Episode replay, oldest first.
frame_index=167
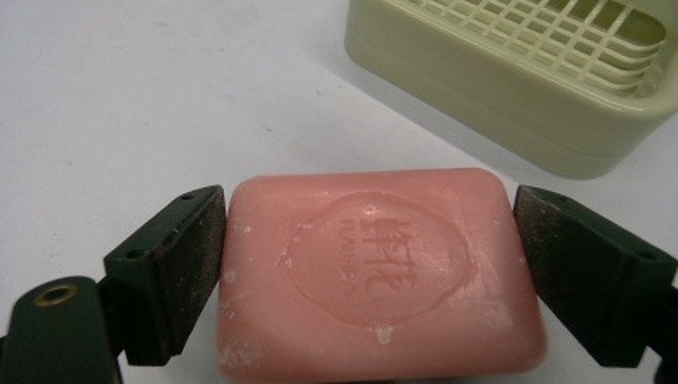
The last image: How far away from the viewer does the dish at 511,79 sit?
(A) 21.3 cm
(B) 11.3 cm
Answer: B
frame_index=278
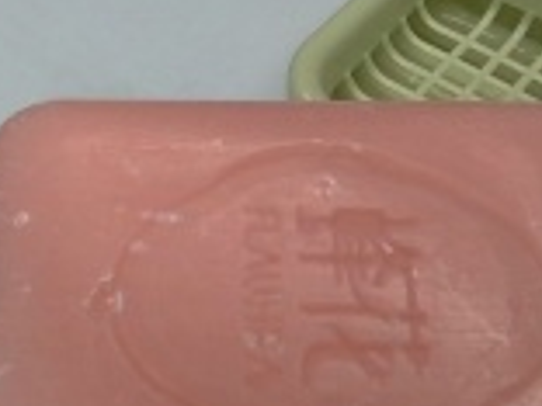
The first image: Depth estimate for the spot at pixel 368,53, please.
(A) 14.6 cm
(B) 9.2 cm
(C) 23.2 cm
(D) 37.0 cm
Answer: A
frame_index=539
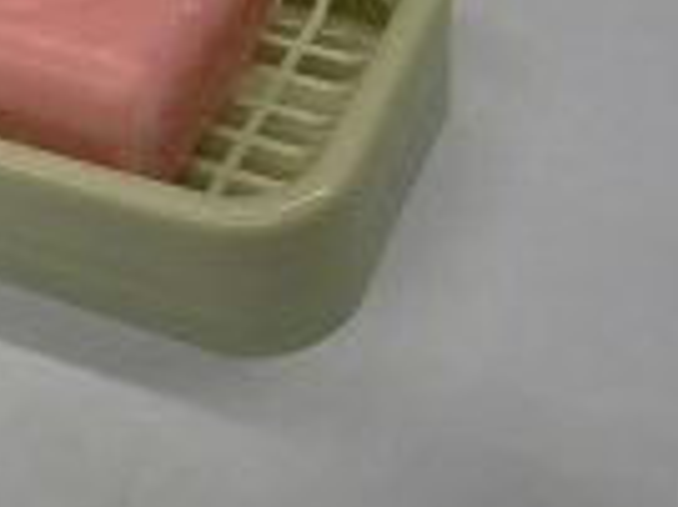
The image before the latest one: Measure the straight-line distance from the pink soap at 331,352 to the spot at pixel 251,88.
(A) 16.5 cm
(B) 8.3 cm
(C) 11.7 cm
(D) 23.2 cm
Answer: A
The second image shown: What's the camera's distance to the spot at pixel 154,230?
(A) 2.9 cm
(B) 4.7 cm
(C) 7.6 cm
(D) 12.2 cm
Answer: C
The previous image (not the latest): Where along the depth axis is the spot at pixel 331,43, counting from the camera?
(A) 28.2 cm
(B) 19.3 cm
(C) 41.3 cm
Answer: B
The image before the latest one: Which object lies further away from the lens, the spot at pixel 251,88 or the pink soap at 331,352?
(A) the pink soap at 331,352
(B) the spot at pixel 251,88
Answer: B
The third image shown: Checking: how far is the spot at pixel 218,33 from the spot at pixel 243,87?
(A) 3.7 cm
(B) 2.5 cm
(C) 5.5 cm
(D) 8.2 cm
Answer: B
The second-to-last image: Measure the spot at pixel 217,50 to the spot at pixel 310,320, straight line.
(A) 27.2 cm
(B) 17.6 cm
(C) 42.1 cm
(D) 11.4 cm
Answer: B
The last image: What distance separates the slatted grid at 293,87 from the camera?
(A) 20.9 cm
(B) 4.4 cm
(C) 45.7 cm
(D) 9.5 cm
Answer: A
